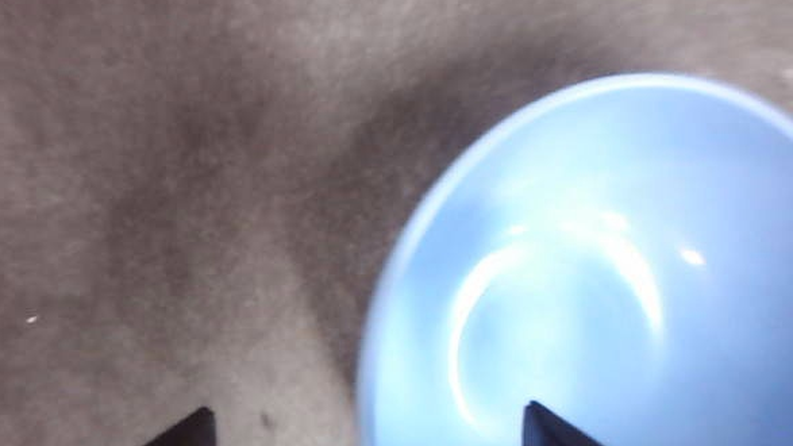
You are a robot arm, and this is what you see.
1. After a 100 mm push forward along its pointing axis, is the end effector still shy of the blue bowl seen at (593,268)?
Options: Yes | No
No
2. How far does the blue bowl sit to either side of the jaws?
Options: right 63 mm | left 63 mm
right 63 mm
